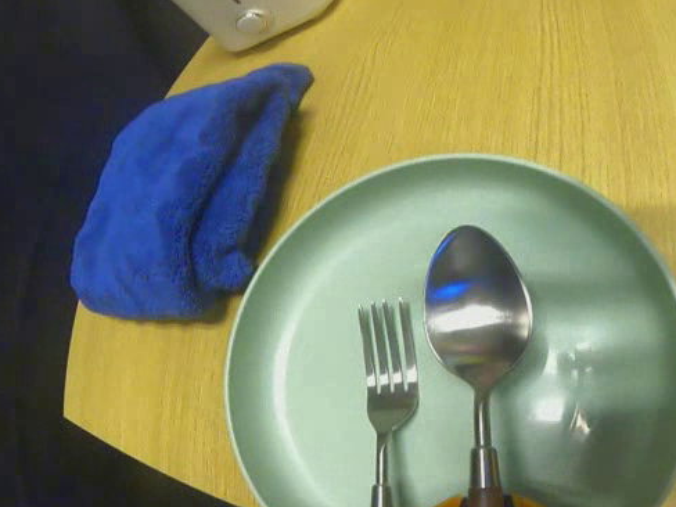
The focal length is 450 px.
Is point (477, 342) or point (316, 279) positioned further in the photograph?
point (316, 279)

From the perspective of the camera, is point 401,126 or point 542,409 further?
point 401,126

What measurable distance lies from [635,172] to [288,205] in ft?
0.581

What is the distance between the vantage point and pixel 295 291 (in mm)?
205

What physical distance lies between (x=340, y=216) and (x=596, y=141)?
0.399 feet

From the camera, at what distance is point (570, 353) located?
0.445 feet

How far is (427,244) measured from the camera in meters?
0.184

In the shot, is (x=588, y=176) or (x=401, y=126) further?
(x=401, y=126)

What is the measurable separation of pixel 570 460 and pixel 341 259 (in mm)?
135

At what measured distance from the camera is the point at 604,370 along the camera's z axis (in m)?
0.126

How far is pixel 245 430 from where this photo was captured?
18.2 centimetres

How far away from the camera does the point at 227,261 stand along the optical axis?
229mm

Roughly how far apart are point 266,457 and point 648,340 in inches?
6.53

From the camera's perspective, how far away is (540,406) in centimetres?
13.3

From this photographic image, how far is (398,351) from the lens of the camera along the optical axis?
0.168m

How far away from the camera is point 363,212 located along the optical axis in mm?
199

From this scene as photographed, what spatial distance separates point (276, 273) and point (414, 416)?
9.5 centimetres

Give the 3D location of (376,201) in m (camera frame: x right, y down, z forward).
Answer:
(0.016, -0.026, 0.196)

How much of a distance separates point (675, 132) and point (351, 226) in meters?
0.157

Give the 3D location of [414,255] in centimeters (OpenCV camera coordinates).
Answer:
(3.2, 0.1, 18.5)

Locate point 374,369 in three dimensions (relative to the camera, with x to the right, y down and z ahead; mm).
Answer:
(13, 51, 169)
